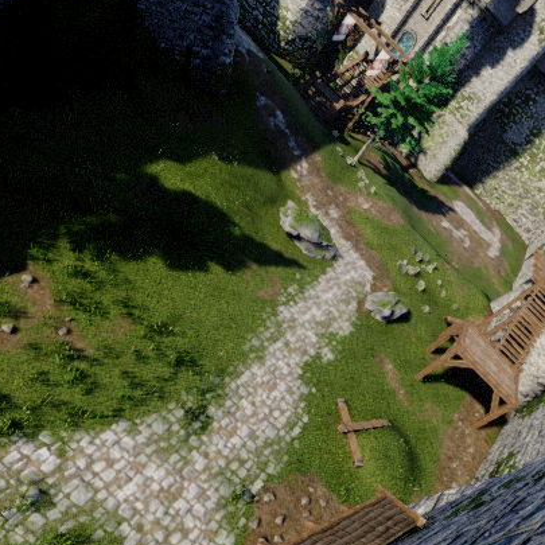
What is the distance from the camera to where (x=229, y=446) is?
45.2 ft

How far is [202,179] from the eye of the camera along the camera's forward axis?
2166cm

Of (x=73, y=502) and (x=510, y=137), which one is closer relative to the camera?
(x=73, y=502)

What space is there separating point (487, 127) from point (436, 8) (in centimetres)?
1589

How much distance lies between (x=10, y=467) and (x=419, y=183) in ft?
137

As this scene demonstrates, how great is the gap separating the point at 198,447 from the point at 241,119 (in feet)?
65.8

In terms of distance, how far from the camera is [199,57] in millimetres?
24948

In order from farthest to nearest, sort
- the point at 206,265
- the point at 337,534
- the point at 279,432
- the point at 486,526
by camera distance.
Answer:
the point at 206,265, the point at 279,432, the point at 337,534, the point at 486,526

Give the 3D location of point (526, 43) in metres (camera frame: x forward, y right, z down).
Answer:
(40.03, 23.71, -21.02)

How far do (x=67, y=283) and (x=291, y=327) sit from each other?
8.78 metres

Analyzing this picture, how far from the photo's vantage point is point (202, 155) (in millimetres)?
22568

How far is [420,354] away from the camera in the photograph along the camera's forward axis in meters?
22.8

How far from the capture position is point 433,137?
45816mm

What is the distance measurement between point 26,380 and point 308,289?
1300cm

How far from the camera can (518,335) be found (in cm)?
2418

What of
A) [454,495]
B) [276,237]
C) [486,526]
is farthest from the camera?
[276,237]

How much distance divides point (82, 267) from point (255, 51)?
75.1 feet

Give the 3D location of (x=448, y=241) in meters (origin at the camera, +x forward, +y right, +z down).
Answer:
(38.30, 16.23, -2.77)

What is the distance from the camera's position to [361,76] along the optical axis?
147 ft

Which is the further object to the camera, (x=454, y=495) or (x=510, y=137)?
(x=510, y=137)

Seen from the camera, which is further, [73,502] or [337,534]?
[73,502]

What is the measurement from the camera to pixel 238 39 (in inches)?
1232

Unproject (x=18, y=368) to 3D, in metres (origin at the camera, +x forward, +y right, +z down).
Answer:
(12.39, -6.74, 2.66)
